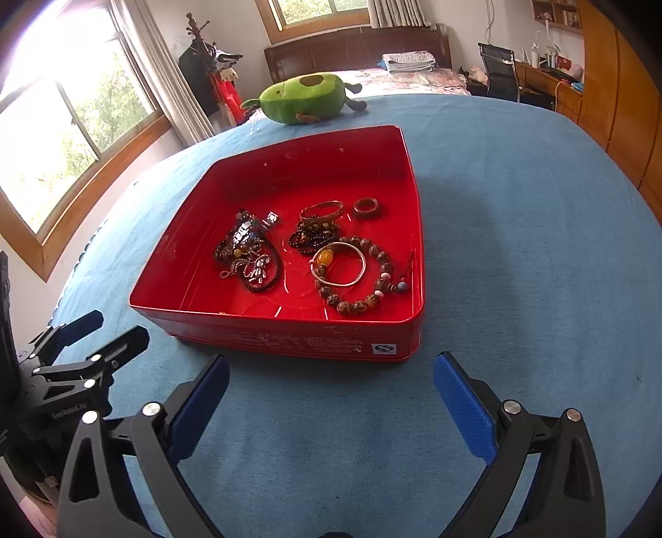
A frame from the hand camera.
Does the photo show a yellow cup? no
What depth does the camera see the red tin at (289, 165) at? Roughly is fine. ~0.30 m
